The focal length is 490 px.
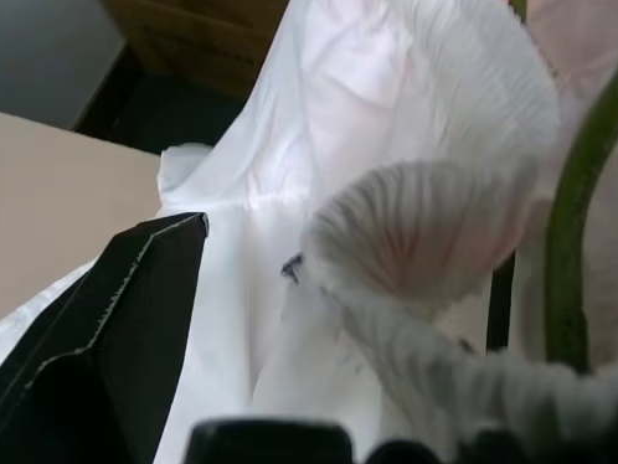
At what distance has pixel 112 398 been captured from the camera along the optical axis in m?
0.063

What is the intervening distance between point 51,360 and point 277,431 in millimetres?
31

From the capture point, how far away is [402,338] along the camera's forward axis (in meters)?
0.074

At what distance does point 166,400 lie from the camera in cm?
7.8

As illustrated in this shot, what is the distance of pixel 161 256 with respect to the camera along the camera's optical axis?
78 mm

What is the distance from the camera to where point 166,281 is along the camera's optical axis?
0.079 meters

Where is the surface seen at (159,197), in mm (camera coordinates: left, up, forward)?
(84, 19, 277)

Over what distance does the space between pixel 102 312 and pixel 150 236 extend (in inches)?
0.74

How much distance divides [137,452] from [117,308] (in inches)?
0.80

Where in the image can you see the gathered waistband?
[432, 220]

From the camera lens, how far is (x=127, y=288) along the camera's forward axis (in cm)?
6.9

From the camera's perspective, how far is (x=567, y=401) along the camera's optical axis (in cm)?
5.8

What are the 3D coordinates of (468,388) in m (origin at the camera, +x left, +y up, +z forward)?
(-0.021, -0.020, 0.064)

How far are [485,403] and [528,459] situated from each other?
0.016 m

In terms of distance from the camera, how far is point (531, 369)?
6.4cm
